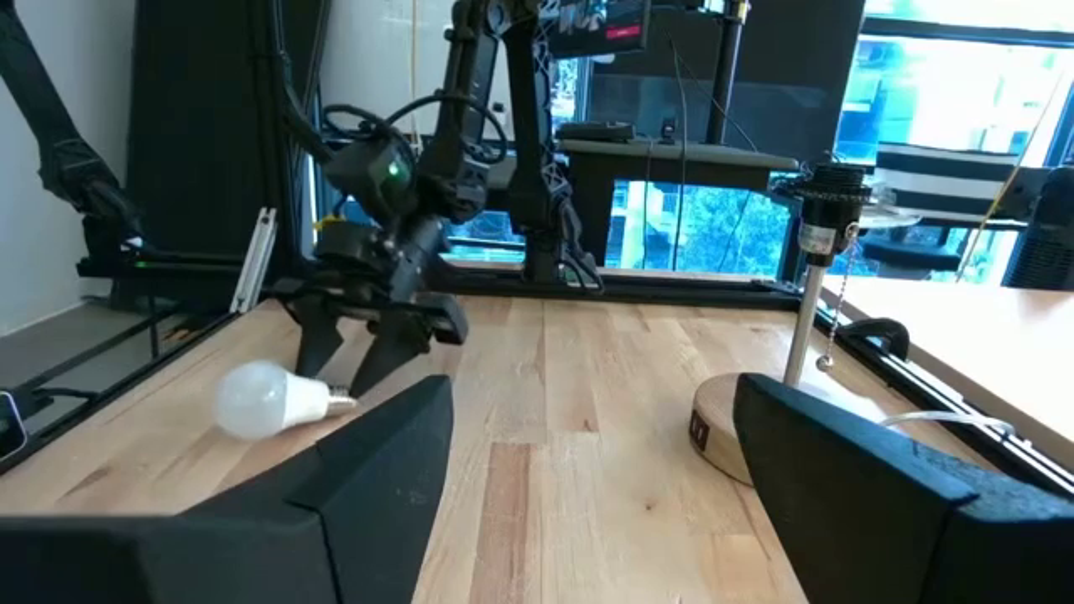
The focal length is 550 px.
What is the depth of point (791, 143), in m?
3.277
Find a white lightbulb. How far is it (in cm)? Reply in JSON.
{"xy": [271, 400], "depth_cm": 38.2}
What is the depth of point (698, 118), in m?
1.551
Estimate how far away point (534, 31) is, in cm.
60.6
